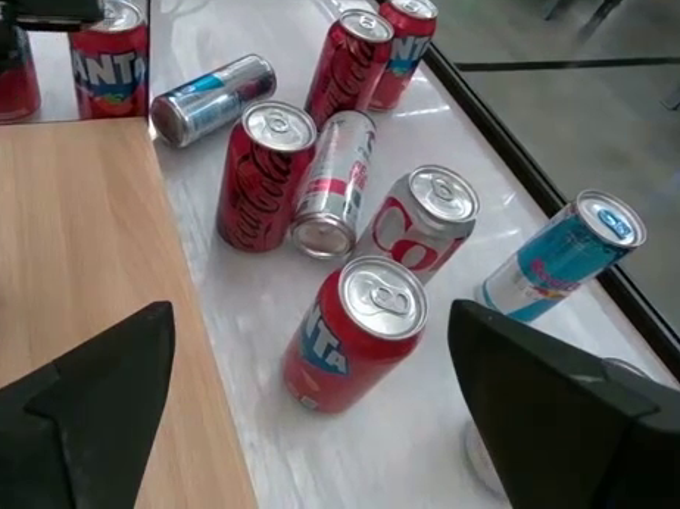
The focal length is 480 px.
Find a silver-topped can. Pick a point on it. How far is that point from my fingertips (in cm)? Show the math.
Where the fingertips would meet: pixel (318, 324), depth ≈ 10.9 cm
Silver-topped can: pixel (423, 222), depth ≈ 32.7 cm
Forward = object depth - fingertip depth = 32.7 - 10.9 = 21.8 cm
Right of the fingertips ≈ 9.2 cm
Down from the fingertips ≈ -3.2 cm
Straight-line distance = sqrt(forward^2 + right^2 + down^2) = sqrt(21.8^2 + 9.2^2 + (-3.2)^2) = 23.9 cm
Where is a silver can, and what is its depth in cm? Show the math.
Position in the image: (203, 105)
Edges: (203, 76), (226, 124)
Size in the image = sqrt((226 - 203)^2 + (124 - 76)^2) = 53 px
Actual size ≈ 5.0 cm
Depth = focal length * actual size / size in the image = 480 * 5.0 / 53 = 45.3 cm
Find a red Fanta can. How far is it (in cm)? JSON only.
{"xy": [409, 11], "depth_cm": 49.2}
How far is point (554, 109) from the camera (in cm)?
244.2
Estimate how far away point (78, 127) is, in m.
0.405
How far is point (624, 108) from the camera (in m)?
2.601
